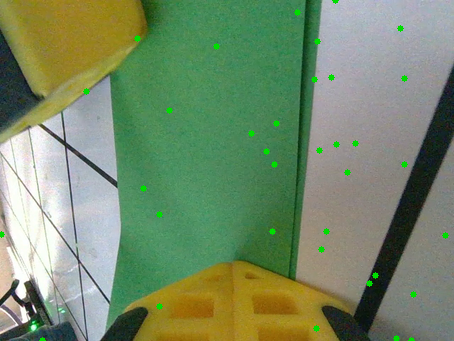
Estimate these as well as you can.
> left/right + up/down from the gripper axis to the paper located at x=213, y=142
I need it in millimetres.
left: 6 and up: 42
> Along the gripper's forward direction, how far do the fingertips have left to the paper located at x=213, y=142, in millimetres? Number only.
13
